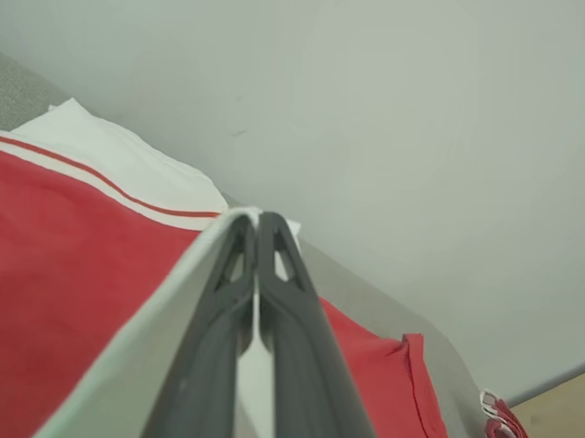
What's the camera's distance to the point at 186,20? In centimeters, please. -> Roughly 43.4 cm
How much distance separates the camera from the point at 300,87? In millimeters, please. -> Roughly 514 mm
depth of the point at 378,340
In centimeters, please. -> Roughly 40.5 cm
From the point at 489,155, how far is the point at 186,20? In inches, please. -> Roughly 18.5 in
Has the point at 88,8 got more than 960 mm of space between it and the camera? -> No
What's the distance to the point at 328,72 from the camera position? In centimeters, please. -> Roughly 50.9 cm
